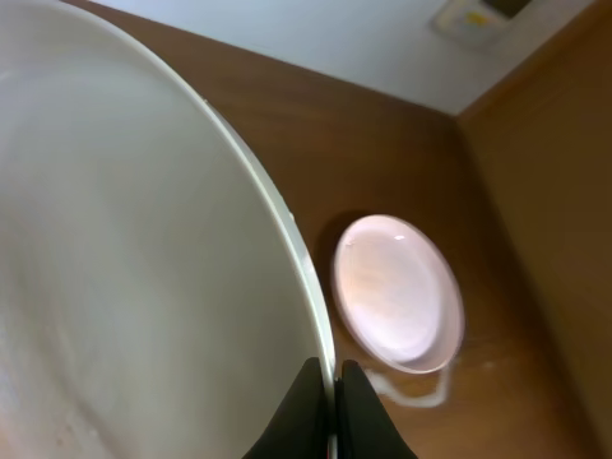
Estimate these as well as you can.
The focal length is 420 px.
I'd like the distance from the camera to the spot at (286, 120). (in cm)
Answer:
52.4 cm
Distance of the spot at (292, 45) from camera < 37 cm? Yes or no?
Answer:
no
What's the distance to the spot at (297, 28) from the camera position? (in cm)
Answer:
53.1 cm
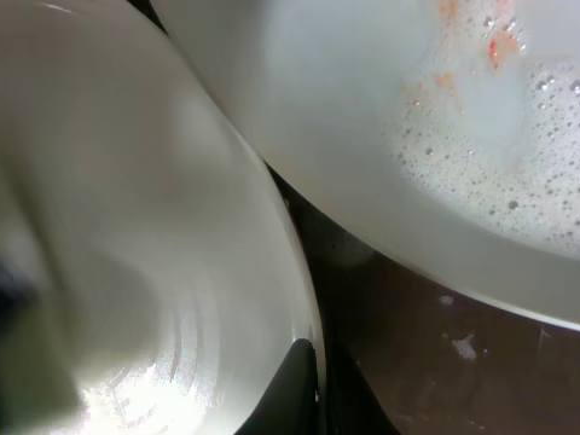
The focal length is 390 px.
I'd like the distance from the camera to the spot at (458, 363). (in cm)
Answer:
9.1 cm
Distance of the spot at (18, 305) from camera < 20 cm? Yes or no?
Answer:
yes
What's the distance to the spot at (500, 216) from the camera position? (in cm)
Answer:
7.9 cm
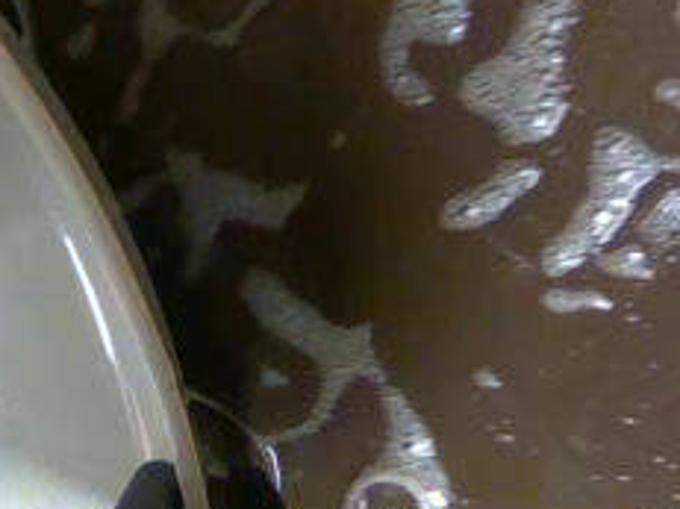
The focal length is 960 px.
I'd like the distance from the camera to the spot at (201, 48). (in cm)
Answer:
8.4 cm
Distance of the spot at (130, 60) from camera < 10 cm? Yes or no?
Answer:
yes
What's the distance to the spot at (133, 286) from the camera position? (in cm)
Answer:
9.2 cm
